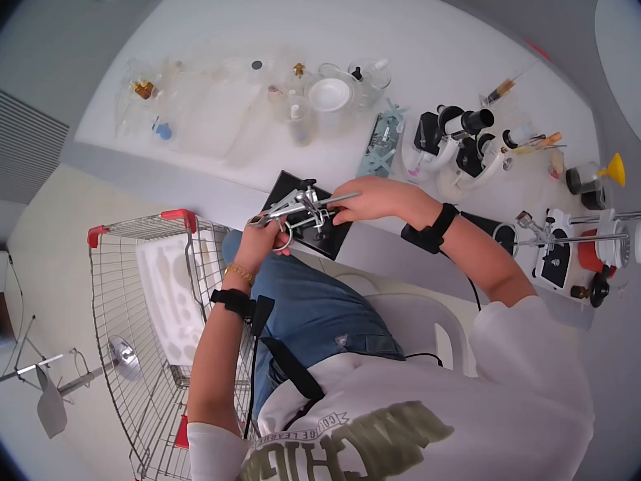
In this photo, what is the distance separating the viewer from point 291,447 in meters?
0.196

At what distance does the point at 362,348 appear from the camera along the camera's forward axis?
39.3 cm

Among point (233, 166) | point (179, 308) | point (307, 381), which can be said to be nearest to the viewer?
point (307, 381)

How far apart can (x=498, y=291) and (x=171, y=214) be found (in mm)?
690

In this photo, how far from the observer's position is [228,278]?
0.397 meters

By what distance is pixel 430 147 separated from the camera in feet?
1.532

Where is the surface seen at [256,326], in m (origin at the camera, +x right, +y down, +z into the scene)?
(-0.107, 0.144, 0.401)

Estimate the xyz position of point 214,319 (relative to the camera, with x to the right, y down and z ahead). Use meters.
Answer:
(-0.163, 0.122, 0.353)

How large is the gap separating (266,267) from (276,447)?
0.424 metres

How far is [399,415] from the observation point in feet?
0.575

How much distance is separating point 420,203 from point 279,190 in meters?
0.332

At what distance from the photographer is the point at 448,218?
340 millimetres

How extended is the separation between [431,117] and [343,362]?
0.506 m

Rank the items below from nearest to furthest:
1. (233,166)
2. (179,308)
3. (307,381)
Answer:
1. (307,381)
2. (233,166)
3. (179,308)

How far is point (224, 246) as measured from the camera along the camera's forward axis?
69.8 centimetres

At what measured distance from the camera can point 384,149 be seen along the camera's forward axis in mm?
540

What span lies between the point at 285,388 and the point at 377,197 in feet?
1.104

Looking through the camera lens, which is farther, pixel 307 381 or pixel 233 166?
pixel 233 166

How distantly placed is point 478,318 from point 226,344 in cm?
34.0

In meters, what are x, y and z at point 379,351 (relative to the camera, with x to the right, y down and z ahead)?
(0.098, 0.188, 0.394)

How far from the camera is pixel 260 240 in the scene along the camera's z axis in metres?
0.425
